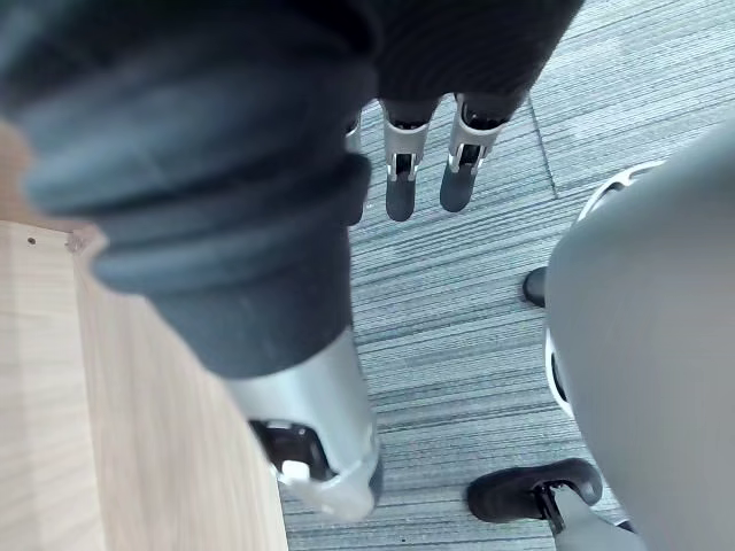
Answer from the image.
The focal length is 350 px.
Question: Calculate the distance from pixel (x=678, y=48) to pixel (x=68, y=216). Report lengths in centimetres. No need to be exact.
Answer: Around 76 cm.

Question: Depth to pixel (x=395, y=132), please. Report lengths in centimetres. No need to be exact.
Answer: It's roughly 14 cm from the lens.

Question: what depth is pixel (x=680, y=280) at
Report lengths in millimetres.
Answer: 106 mm from the camera.

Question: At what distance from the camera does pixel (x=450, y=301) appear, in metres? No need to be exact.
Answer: The depth is 0.57 m.

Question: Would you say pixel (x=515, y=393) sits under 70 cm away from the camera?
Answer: yes

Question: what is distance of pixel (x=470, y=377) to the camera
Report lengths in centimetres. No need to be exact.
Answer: Pixel (x=470, y=377) sits about 55 cm away.

